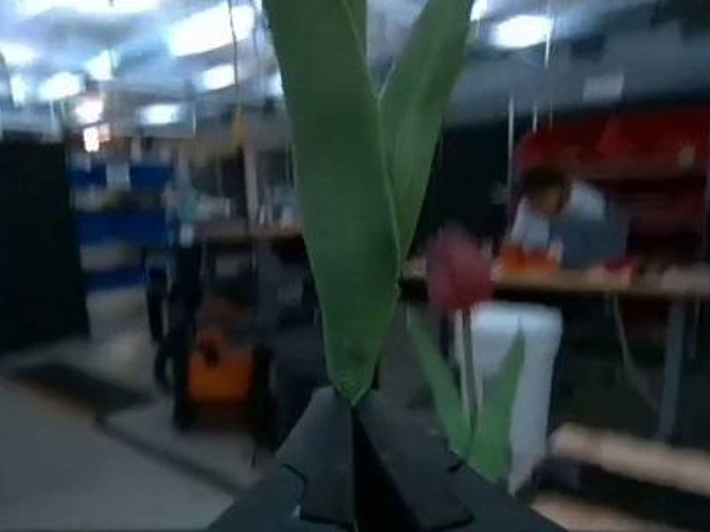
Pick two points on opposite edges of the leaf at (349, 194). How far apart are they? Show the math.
True size ~ 1.6 cm
Endpoints: (301, 203), (388, 188)
Size in pixels = sqrt((388 - 301)**2 + (203 - 188)**2) = 88 px
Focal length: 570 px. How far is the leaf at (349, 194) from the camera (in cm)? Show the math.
Depth = focal length * true size / size in pixels = 570 * 1.6 / 88 = 10.4 cm
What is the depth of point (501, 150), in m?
3.777
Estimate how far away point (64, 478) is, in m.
2.484
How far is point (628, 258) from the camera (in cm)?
263.1
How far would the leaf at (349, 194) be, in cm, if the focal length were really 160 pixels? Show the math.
Depth = focal length * true size / size in pixels = 160 * 1.6 / 88 = 2.9 cm
